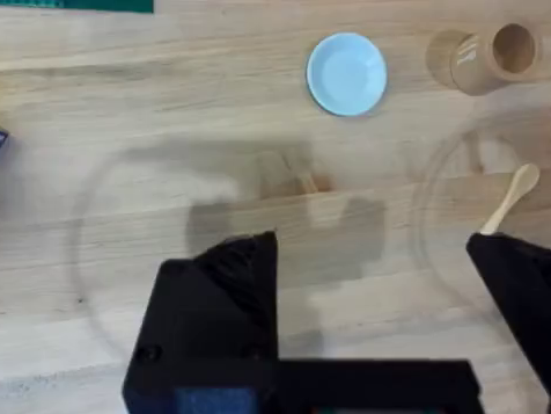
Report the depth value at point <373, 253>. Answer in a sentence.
As far as I can tell, point <373, 253> is 43.0 centimetres from the camera.
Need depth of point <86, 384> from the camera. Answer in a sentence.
The camera sees point <86, 384> at a depth of 39.5 centimetres.
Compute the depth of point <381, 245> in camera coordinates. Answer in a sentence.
The estimated depth of point <381, 245> from the camera is 43.1 centimetres.
